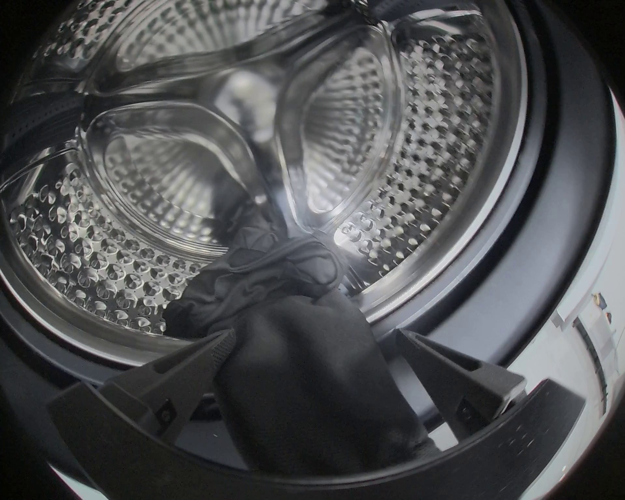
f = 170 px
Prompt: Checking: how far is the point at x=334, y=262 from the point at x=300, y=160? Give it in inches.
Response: Approx. 6.2 inches.

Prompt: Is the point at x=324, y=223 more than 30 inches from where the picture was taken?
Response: No.

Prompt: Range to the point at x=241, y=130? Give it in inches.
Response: Approx. 7.0 inches.

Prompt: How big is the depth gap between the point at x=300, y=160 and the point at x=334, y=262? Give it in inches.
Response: Approx. 1.8 inches.

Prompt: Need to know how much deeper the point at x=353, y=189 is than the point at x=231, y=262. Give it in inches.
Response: Approx. 4.4 inches.

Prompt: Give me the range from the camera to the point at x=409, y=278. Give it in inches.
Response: Approx. 4.3 inches.

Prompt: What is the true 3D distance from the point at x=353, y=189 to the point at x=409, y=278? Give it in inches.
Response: Approx. 9.2 inches.

